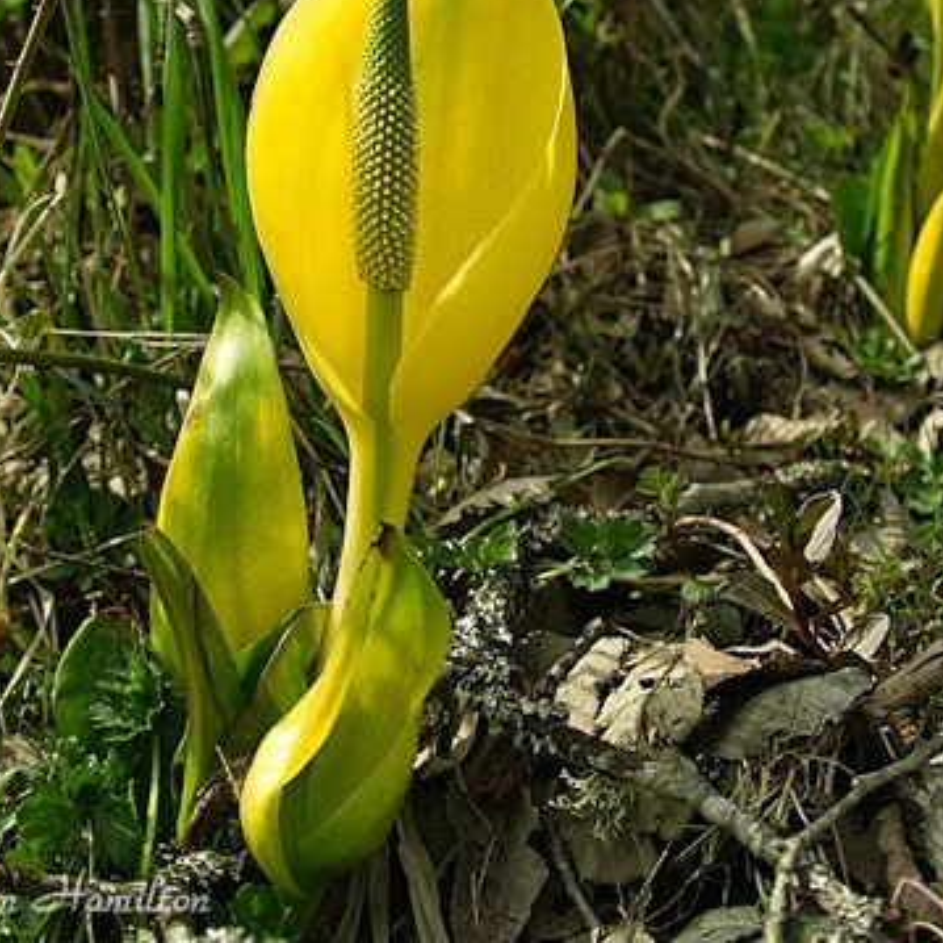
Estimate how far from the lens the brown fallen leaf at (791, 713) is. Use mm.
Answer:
783 mm
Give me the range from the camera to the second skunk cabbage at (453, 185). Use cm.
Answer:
69.9 cm
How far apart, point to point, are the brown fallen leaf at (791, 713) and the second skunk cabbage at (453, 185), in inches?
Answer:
8.6 in
